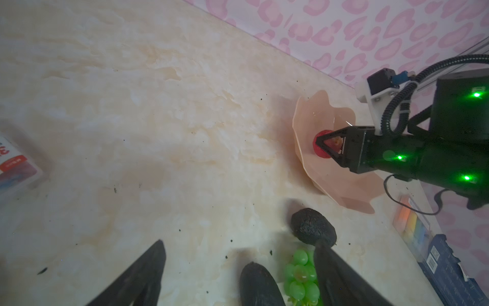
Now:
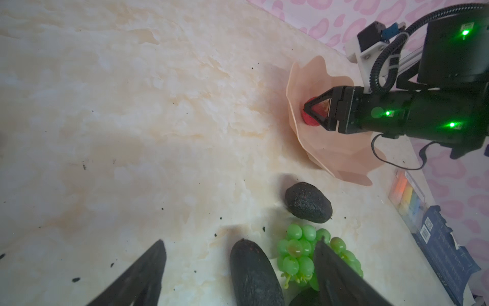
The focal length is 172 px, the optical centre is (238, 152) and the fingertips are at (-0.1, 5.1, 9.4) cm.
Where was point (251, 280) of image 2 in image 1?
[260, 303]
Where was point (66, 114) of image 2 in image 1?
[103, 143]
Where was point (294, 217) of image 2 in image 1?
[299, 241]
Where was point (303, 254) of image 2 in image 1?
[309, 279]
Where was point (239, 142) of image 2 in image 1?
[249, 168]
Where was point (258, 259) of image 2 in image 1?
[267, 282]
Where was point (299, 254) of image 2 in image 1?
[305, 279]
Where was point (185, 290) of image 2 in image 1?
out of view
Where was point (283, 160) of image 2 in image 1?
[289, 186]
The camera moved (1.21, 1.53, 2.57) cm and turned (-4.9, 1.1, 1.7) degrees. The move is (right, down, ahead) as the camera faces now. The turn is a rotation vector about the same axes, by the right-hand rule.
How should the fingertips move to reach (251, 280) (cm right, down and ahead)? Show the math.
In image 1: (260, 303)
Lens distortion: small
Without the rotation = (260, 303) rotated by (4.9, -1.1, -1.7) degrees = (259, 278)
Shift in x = 259 − 251 = 8 px, too small to triangulate
Depth by eye ≈ 17.9 cm
Right of the camera ≈ 1.4 cm
Down from the camera ≈ 12.5 cm
From the fingertips = (right, down, depth) − fingertips = (1.4, 12.5, 17.9) − (-0.1, 5.1, 9.4) = (1.5, 7.4, 8.5) cm
Between the fingers? no
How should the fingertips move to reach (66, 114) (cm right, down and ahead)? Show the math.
In image 1: (103, 143)
Lens distortion: small
Without the rotation = (103, 143) rotated by (4.9, -1.1, -1.7) degrees = (96, 132)
Shift in x = 96 − 66 = 30 px
Pixels from centre = 96 − 238 = -142 px
Depth = (focal length × move right − pixels from centre × move ahead) ÷ shift = (172 × 1.21 − (-142) × 2.57) ÷ 30 = (208.12 − (-364.94)) ÷ 30 = 573.06 ÷ 30 = 19.1 cm
Right of the camera ≈ -19.2 cm
Down from the camera ≈ -4.0 cm
From the fingertips = (right, down, depth) − fingertips = (-19.2, -4.0, 19.1) − (-0.1, 5.1, 9.4) = (-19.1, -9.1, 9.7) cm
Between the fingers? no
